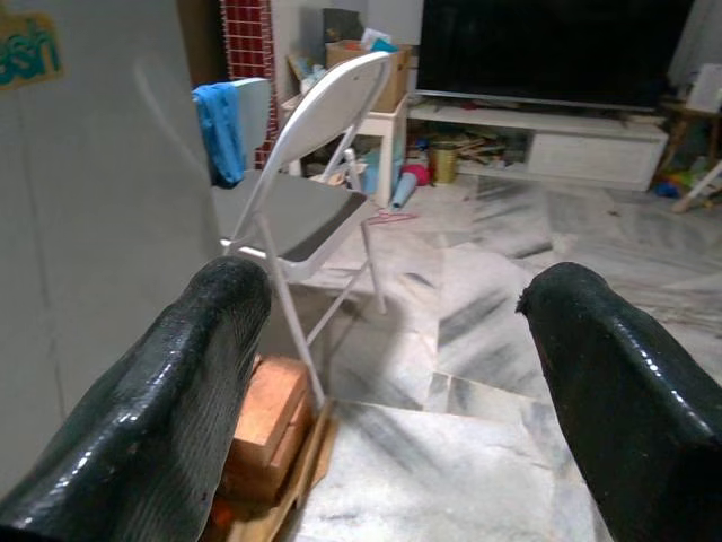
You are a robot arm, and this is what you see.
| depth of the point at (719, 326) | 52.1 inches. |
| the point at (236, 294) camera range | 3.4 inches. |
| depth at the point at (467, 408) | 41.6 inches. |
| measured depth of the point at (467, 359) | 46.8 inches. |
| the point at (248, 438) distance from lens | 30.6 inches. |
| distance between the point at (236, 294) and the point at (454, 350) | 46.6 inches. |
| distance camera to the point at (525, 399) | 42.6 inches. |
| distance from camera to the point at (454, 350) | 47.9 inches. |
